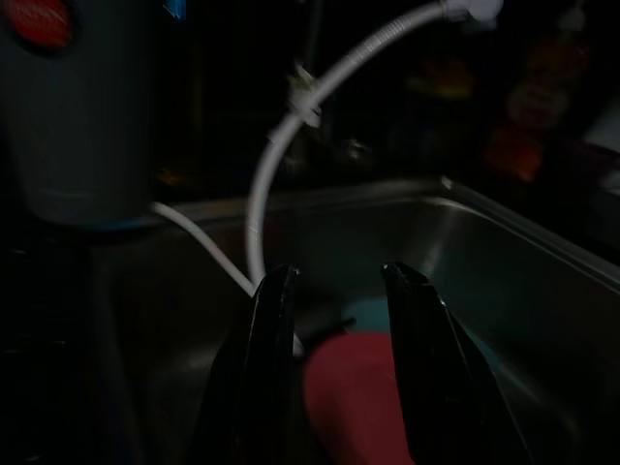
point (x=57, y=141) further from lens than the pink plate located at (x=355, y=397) No.
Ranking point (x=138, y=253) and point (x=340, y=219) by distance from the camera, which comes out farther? Point (x=340, y=219).
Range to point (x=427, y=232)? About 58.9 cm.
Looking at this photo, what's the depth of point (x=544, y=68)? About 54.5 cm.
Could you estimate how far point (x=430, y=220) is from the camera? About 58.2 cm.
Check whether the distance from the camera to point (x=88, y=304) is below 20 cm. No.
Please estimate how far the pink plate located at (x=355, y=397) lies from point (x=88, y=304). About 25.8 cm.
